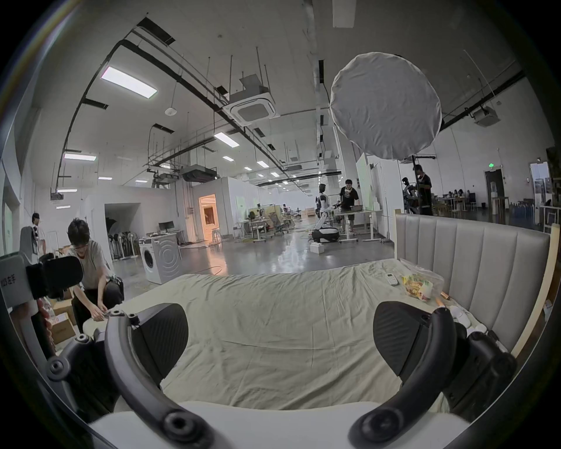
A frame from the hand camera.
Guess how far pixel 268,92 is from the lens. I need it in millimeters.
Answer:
Approximately 2549mm.
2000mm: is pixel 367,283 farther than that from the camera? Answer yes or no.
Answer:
No
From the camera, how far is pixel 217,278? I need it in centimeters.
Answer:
The depth is 126.7cm.
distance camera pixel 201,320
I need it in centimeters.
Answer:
It's about 67.3cm away.
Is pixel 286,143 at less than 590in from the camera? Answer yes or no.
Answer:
Yes
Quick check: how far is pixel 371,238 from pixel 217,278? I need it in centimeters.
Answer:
Around 344.8cm.
